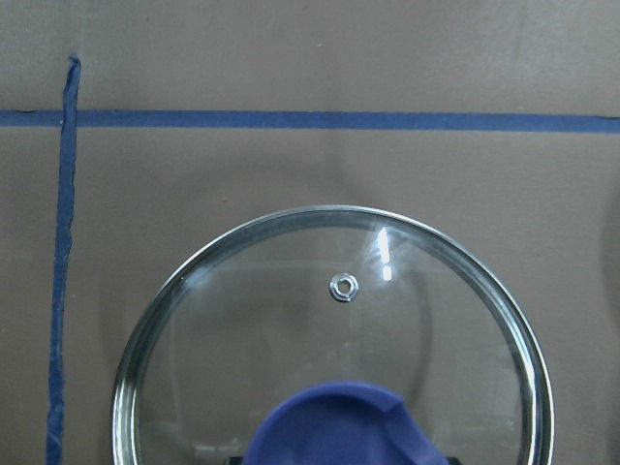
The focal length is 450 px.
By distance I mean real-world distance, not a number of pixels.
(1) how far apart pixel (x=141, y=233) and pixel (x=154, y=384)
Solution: Roughly 8.4 cm
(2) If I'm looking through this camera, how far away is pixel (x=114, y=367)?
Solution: Roughly 25.3 cm
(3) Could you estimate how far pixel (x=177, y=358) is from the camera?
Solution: Roughly 25.1 cm
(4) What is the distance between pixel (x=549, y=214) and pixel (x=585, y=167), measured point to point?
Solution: Roughly 3.3 cm
